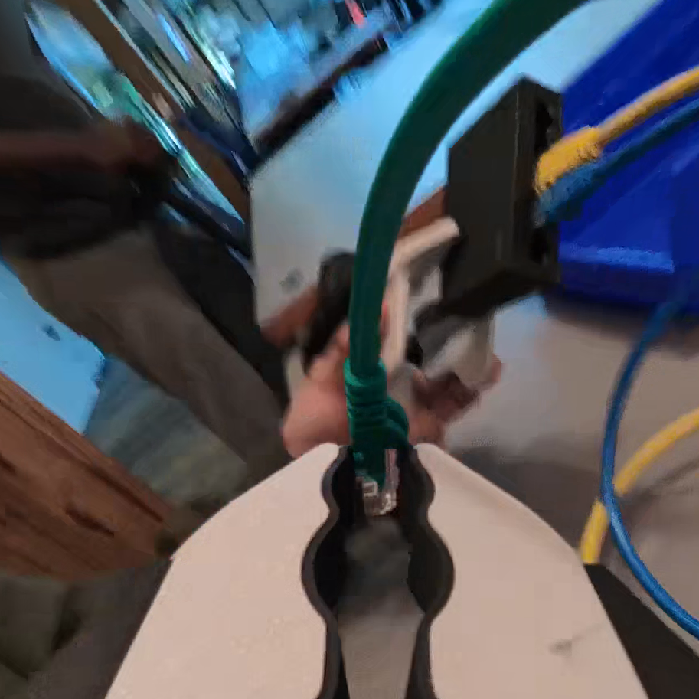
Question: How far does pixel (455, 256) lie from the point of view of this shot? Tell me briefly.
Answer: 296 mm from the camera.

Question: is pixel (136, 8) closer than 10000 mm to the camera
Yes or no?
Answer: Yes.

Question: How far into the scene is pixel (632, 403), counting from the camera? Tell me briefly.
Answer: About 361 mm from the camera.

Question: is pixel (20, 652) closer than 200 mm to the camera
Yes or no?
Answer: No.

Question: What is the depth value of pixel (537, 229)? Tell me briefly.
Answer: The depth is 264 mm.

